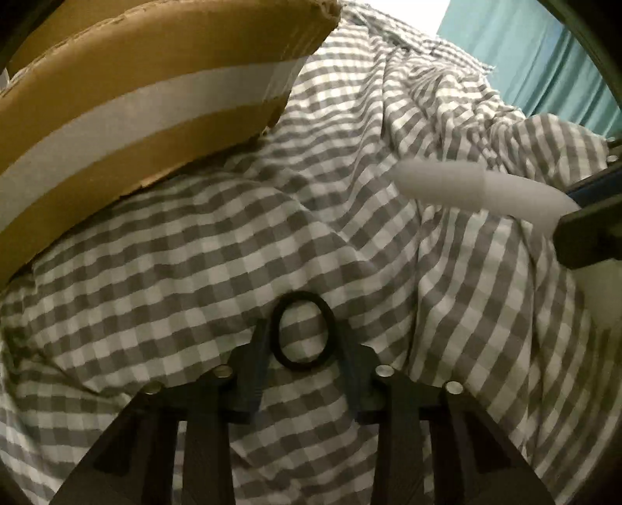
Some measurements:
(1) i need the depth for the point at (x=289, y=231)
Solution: 12.7 cm
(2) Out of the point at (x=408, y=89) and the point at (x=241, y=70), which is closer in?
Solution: the point at (x=241, y=70)
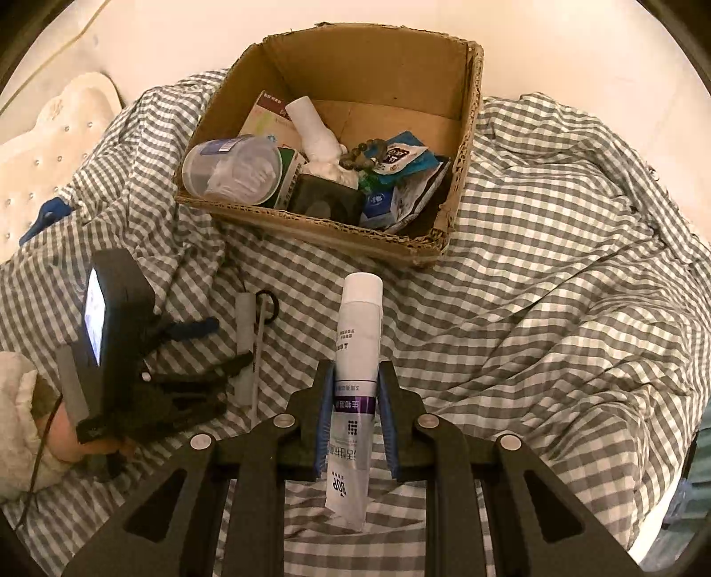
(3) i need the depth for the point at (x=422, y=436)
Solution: 6.8 cm
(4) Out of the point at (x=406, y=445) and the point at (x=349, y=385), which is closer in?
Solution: the point at (x=406, y=445)
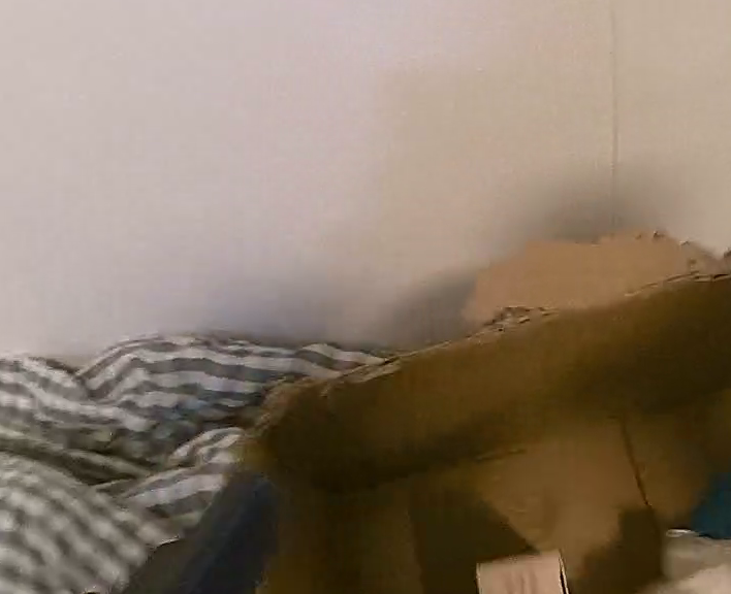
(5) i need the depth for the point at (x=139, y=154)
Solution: 33.7 cm
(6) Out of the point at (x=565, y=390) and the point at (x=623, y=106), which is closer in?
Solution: the point at (x=565, y=390)
